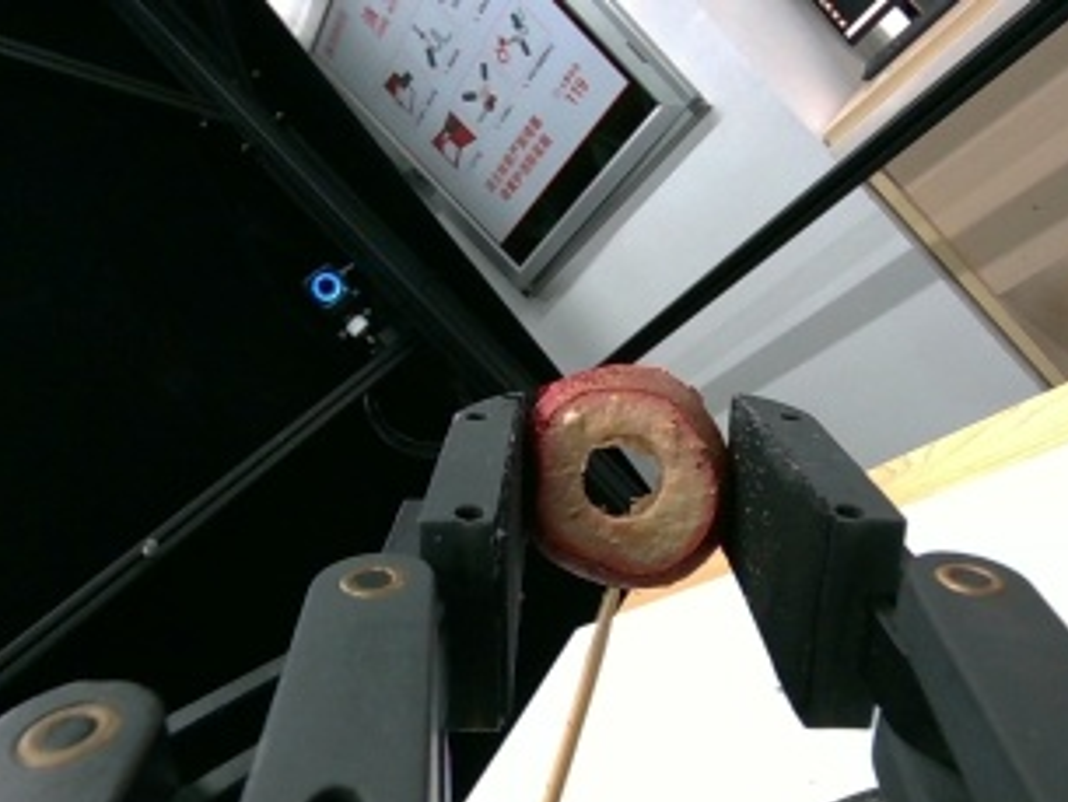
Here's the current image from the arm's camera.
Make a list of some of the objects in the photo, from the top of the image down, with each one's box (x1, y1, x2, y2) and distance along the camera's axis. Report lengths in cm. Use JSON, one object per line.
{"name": "wall-mounted display screen", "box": [308, 0, 704, 291], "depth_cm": 167.4}
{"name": "camera with blue light", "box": [301, 263, 378, 347], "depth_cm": 165.3}
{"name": "black textured object", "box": [725, 396, 907, 728], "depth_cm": 9.4}
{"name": "black textured object", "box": [417, 396, 525, 732], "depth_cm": 9.5}

